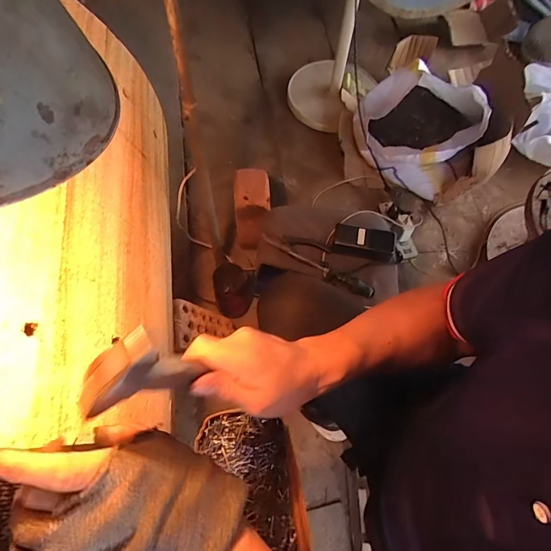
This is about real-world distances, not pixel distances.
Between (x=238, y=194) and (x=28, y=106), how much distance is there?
76.6 centimetres

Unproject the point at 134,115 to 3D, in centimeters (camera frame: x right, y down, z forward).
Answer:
(-21.6, -24.5, 57.2)

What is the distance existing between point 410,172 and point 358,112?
240mm

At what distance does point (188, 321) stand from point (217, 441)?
33.8 centimetres

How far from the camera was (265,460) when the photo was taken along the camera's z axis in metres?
0.479

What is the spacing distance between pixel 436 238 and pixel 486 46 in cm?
85.9

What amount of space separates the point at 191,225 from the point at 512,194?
3.213ft

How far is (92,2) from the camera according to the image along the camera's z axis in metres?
1.455

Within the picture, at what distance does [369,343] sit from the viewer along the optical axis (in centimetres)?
39.5

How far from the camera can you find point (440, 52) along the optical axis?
53.72 inches

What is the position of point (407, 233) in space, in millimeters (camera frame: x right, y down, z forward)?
(372, -118, 1046)

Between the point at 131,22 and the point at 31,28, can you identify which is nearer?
the point at 31,28

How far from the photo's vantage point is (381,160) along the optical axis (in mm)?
1092

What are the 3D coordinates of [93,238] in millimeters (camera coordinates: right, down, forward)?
(-203, -42, 416)

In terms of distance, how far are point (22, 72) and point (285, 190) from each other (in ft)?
3.567

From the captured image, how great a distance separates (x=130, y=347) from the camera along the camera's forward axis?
0.238m

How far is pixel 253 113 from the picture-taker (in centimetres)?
129.5

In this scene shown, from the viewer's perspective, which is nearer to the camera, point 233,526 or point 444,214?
point 233,526

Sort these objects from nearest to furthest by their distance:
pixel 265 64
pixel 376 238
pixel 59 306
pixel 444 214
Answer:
pixel 59 306 → pixel 376 238 → pixel 444 214 → pixel 265 64

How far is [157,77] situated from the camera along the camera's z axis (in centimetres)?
168.4

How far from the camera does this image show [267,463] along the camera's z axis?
1.571ft

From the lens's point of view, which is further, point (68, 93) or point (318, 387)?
point (318, 387)

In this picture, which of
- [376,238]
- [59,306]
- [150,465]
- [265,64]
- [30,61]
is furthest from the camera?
[265,64]
